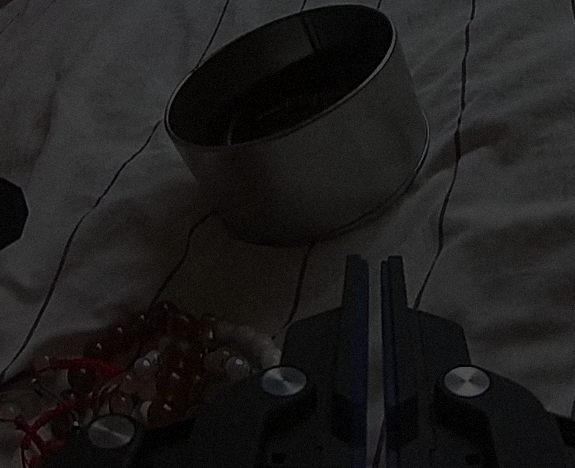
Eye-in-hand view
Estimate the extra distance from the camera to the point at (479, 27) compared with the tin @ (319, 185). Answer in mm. 52 mm
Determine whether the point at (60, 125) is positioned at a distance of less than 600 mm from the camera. yes
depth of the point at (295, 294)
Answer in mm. 195 mm
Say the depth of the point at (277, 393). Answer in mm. 81 mm
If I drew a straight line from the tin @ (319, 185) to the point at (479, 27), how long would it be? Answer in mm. 126 mm
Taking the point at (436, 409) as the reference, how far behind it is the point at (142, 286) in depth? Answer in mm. 137 mm
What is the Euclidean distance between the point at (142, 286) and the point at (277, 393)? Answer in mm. 145 mm
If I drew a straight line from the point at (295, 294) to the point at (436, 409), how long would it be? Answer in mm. 118 mm
